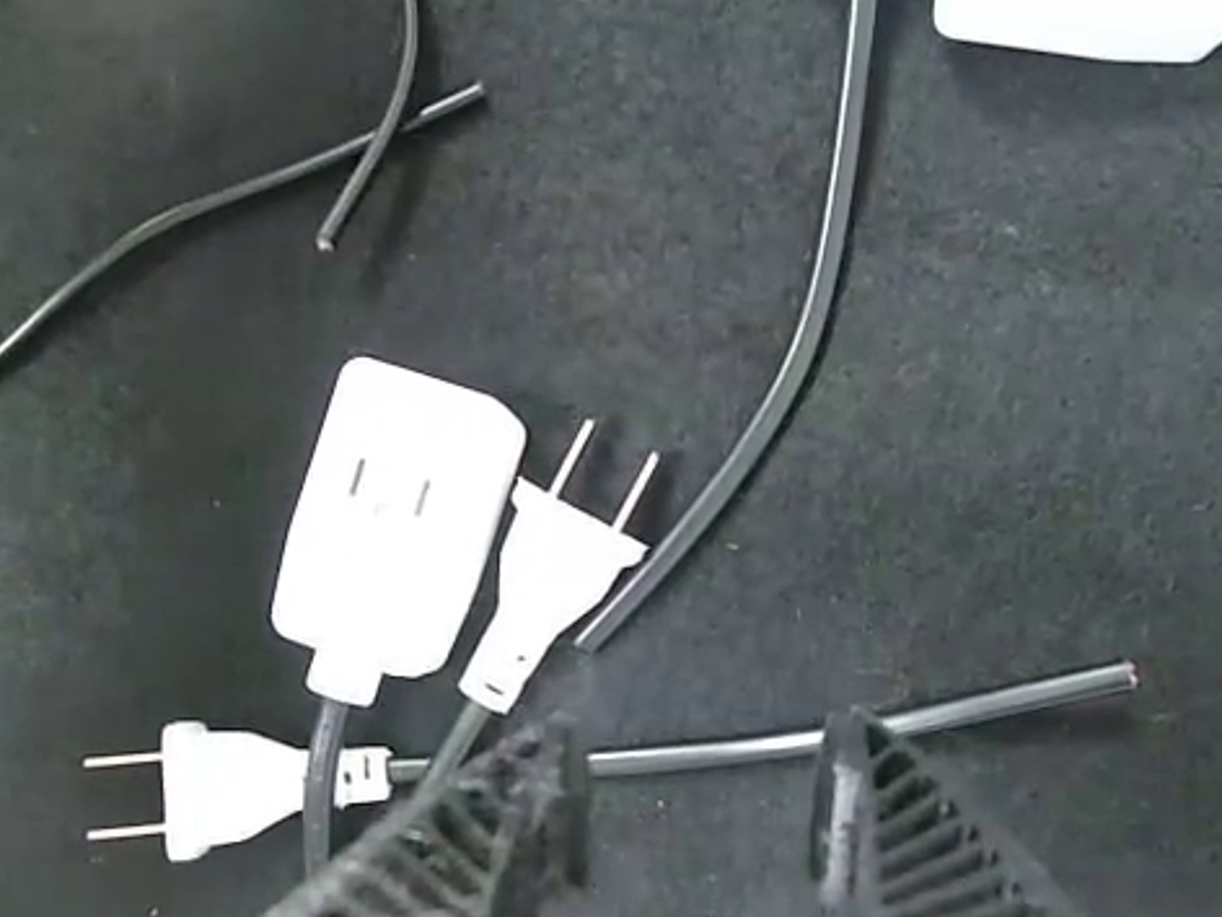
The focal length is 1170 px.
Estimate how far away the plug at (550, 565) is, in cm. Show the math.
True size: about 2.0 cm
Edges: (507, 528), (595, 605)
Apparent size = sqrt((595 - 507)^2 + (605 - 528)^2) = 117 px
Depth = focal length * true size / apparent size = 1170 * 2.0 / 117 = 20.0 cm
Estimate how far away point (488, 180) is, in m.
0.212
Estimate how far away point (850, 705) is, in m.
0.201
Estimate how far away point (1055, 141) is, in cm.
20.1
